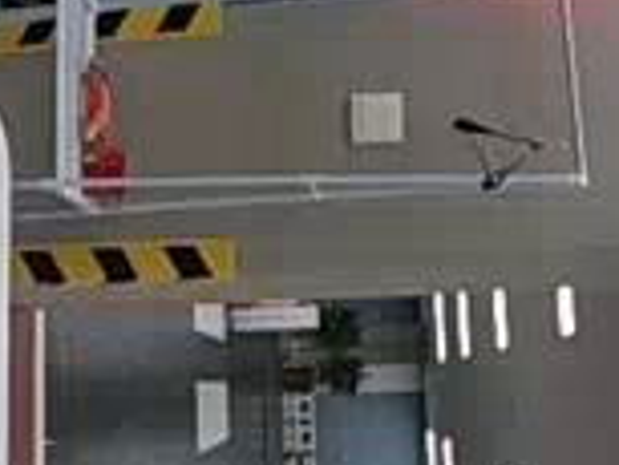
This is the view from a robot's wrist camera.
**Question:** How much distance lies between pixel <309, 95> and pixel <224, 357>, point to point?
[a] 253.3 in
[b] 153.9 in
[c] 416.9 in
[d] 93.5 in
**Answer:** a

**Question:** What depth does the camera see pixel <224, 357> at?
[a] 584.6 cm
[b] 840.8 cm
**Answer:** b

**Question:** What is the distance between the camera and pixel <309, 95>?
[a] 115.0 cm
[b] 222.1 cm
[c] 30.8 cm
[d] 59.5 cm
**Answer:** b

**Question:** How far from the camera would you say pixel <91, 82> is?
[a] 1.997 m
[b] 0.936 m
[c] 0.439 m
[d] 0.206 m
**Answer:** a

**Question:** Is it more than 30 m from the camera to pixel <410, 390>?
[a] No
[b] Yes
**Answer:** a

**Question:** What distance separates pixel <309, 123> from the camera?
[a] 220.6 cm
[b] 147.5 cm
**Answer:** a

